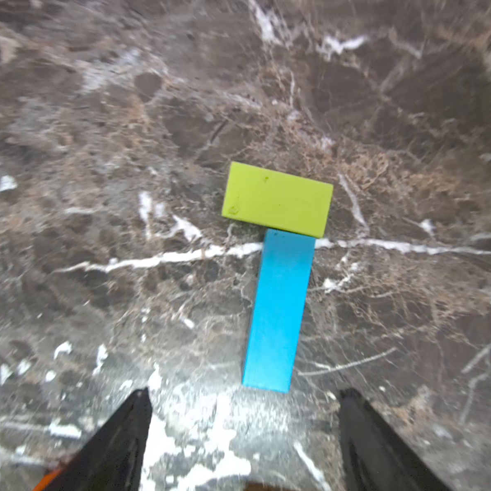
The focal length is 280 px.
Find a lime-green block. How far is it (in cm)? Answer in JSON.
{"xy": [268, 198], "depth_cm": 15.8}
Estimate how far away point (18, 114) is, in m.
0.17
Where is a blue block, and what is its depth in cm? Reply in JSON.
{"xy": [288, 254], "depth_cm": 16.0}
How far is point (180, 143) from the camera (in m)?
0.17
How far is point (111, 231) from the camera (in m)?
0.17
